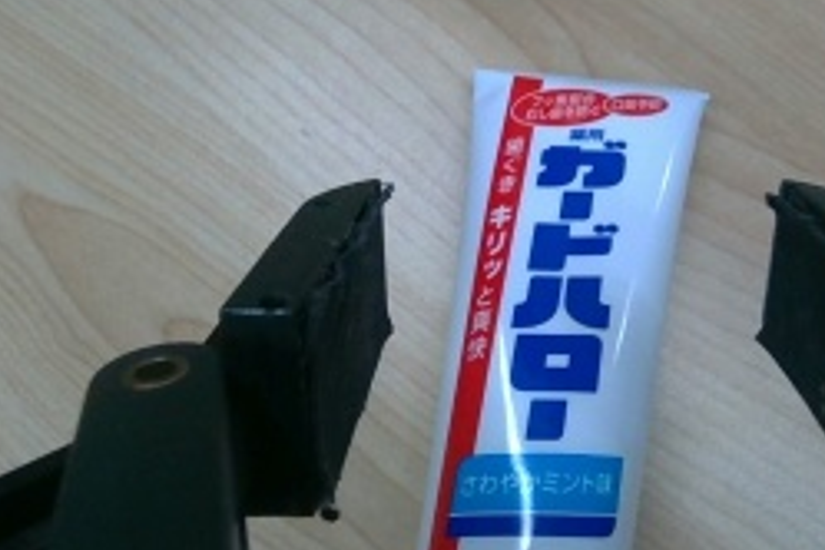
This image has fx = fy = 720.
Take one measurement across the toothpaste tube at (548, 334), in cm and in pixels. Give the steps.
Actual size ~ 4.2 cm
Edge pixels: (456, 323), (656, 348)
Apparent size = sqrt((656 - 456)**2 + (348 - 323)**2) = 202 px
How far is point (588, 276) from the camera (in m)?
0.15
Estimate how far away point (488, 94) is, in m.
0.18
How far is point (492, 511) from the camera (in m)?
0.13
